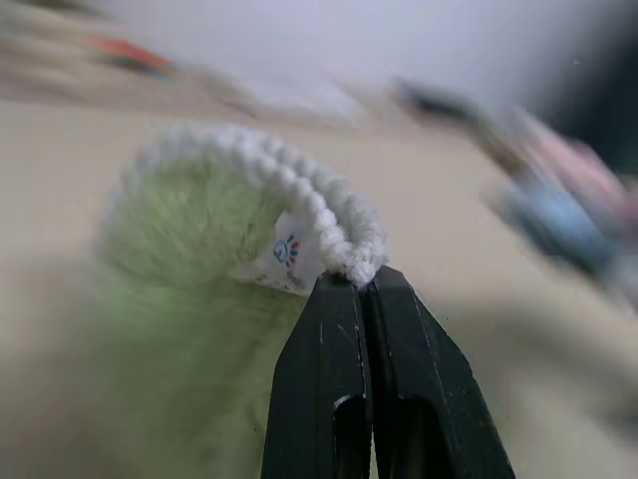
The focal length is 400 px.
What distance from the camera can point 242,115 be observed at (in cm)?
50.9

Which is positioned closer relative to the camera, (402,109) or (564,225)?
(564,225)

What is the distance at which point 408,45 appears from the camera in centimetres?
79.6

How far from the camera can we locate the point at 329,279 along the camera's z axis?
8.3 cm

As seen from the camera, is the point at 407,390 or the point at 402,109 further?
the point at 402,109

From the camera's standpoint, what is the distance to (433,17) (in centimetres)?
78.0

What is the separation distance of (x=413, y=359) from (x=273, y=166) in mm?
68

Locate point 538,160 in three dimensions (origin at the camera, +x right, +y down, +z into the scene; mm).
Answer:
(321, -119, 572)

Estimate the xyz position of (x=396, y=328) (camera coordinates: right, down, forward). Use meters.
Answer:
(0.014, 0.015, 0.069)

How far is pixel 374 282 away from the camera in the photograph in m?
0.081

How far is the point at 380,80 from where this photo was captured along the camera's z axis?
0.818m

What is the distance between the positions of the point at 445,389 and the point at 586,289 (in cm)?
41.5

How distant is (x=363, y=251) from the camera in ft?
0.290

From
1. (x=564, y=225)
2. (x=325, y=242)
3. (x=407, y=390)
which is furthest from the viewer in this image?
(x=564, y=225)

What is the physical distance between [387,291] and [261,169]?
0.054 metres

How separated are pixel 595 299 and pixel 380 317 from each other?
0.405m

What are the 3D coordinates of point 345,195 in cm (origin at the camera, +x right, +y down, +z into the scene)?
(0.7, -1.2, 10.3)

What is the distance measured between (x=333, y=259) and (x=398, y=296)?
0.018 meters

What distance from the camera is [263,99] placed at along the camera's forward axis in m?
0.549

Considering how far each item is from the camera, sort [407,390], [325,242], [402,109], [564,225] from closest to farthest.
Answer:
[407,390]
[325,242]
[564,225]
[402,109]

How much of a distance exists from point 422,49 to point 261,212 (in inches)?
32.58

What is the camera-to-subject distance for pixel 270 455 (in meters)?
0.055
